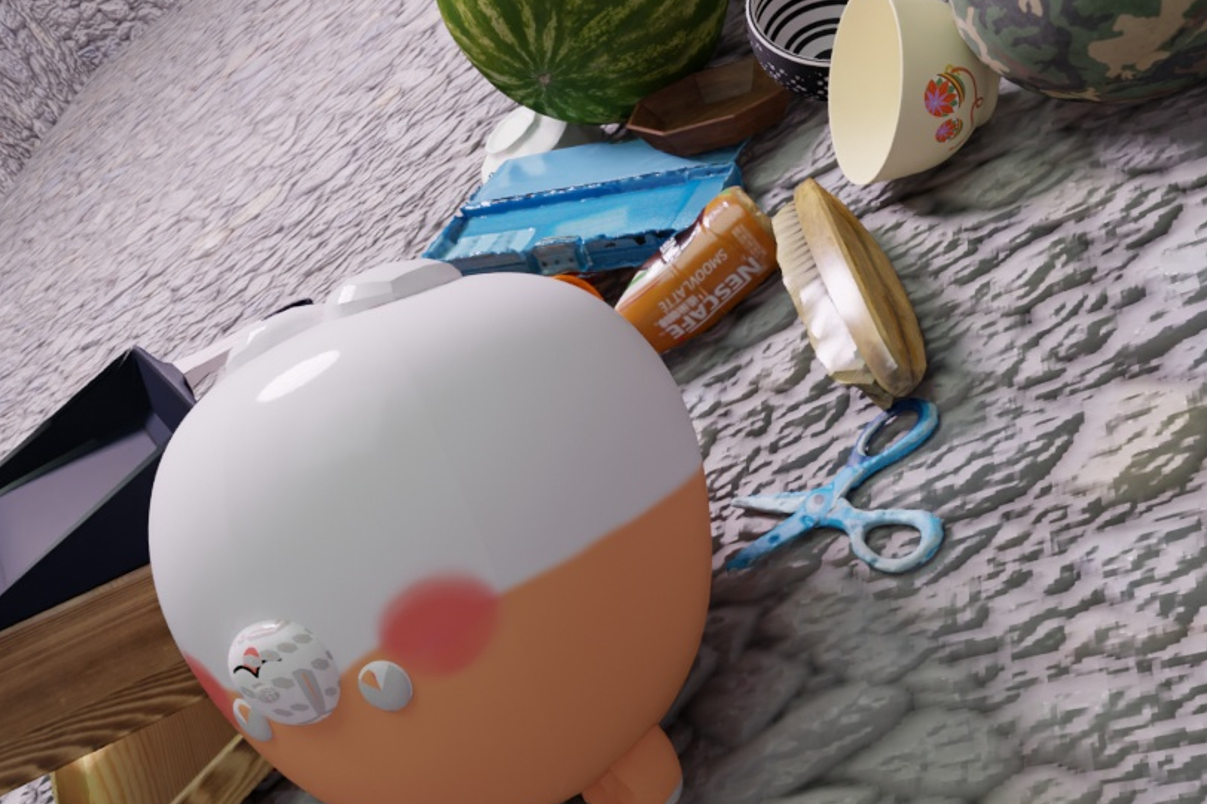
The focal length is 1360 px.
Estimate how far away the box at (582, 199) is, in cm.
100.0
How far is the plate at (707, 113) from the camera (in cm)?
99.2
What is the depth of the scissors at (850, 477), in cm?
68.9
